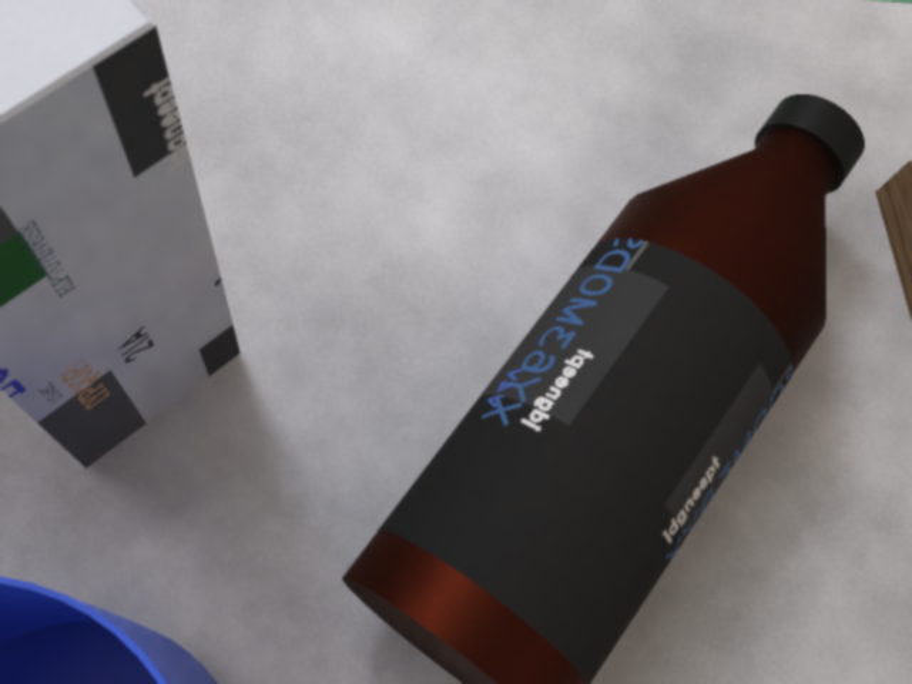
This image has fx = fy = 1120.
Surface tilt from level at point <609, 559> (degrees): 30
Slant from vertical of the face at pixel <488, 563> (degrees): 80
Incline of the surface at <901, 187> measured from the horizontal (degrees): 90
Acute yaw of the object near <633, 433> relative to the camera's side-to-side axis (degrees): 54
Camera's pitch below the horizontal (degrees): 72
